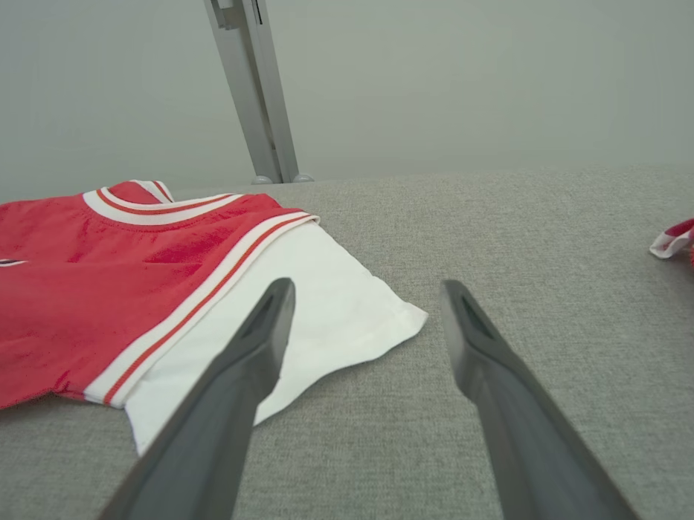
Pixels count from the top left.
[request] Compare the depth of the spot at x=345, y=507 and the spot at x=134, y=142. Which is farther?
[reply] The spot at x=134, y=142.
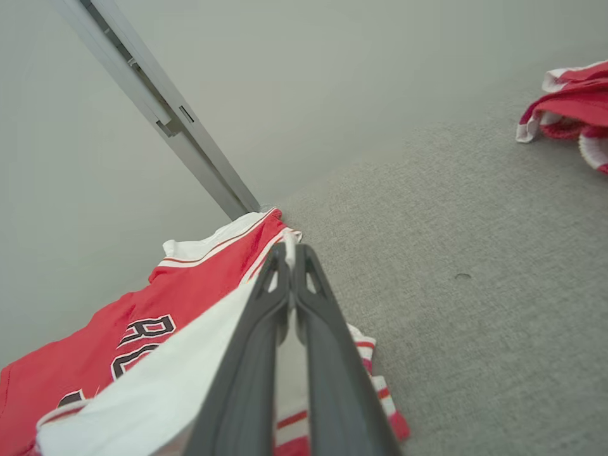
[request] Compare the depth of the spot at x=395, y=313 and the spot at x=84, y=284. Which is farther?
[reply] The spot at x=84, y=284.
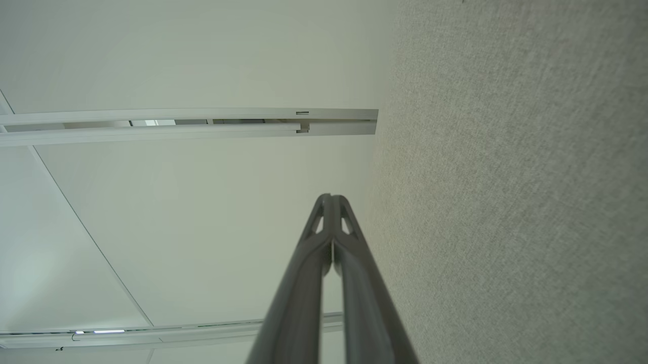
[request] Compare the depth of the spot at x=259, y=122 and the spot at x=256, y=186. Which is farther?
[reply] The spot at x=256, y=186.
